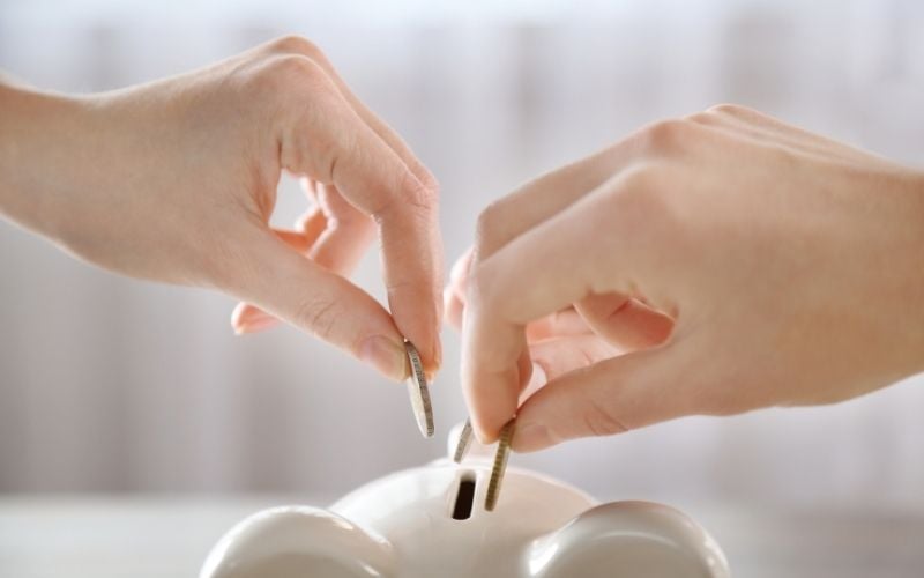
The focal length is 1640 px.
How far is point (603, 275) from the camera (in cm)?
34.3
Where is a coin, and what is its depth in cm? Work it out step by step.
Location: (419, 392)
Endpoints: (409, 341), (427, 436)
Apparent size = √((427 − 409)² + (436 − 341)²) = 97 px
Real size ≈ 2.3 cm
Distance from the camera = focal length × real size / apparent size = 1640 × 2.3 / 97 = 38.9 cm
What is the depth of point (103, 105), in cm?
43.0
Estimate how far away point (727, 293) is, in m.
0.348
